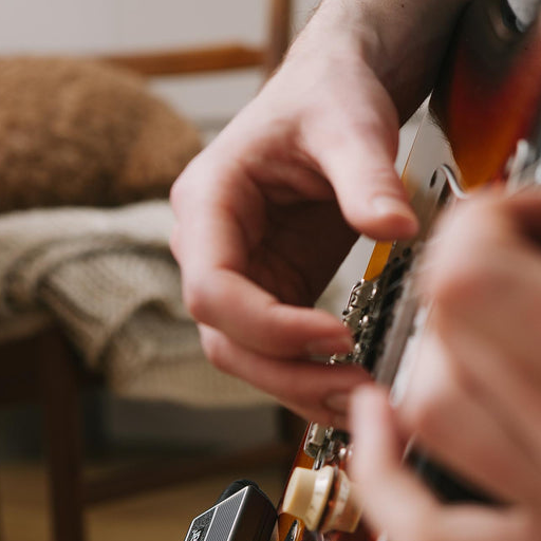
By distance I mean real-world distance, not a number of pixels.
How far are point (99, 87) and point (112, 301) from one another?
0.47 m

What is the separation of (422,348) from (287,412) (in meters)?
1.07

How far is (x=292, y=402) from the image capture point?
0.37m

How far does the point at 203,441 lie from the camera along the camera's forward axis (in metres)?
2.13

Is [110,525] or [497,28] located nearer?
[497,28]

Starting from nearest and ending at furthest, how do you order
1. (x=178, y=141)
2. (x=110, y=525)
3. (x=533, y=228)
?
(x=533, y=228) → (x=178, y=141) → (x=110, y=525)

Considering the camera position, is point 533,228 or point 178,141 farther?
point 178,141

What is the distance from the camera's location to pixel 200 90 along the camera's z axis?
2018 millimetres

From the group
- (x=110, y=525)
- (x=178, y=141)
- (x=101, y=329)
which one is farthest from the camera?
(x=110, y=525)

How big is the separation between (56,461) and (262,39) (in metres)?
1.19

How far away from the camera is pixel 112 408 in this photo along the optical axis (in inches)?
88.3

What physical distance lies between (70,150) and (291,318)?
0.96m

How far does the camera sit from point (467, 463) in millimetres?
214

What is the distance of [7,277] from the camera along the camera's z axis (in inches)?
36.9

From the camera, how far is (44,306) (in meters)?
0.95

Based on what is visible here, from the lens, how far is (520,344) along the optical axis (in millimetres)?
198

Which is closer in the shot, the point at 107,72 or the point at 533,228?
the point at 533,228

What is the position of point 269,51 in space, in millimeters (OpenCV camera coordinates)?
(0, -298, 1372)

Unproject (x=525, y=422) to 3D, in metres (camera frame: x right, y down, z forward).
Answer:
(0.05, 0.03, 0.20)

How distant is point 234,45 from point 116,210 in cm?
33

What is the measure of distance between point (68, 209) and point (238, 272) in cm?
85

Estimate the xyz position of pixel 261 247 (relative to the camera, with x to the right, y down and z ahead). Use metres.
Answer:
(0.00, -0.01, 0.44)

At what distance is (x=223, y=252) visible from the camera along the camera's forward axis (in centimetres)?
38
